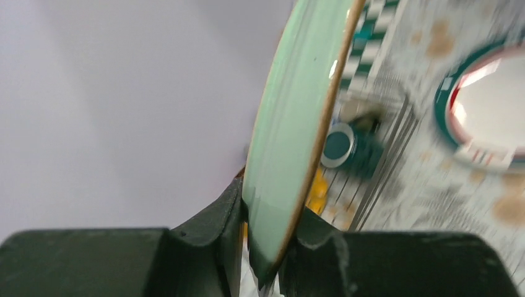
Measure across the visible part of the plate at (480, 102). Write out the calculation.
Real size ≈ 18.2 cm
Edge pixels: (479, 49), (479, 167)
Apparent size = 167 - 49 = 118 px
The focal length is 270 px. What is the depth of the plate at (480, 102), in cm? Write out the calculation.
Distance from the camera = focal length * real size / apparent size = 270 * 18.2 / 118 = 41.6 cm
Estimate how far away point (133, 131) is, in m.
0.60
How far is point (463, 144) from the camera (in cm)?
40.3
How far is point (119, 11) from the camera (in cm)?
55.7
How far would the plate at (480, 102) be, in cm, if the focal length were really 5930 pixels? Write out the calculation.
Distance from the camera = focal length * real size / apparent size = 5930 * 18.2 / 118 = 914.6 cm
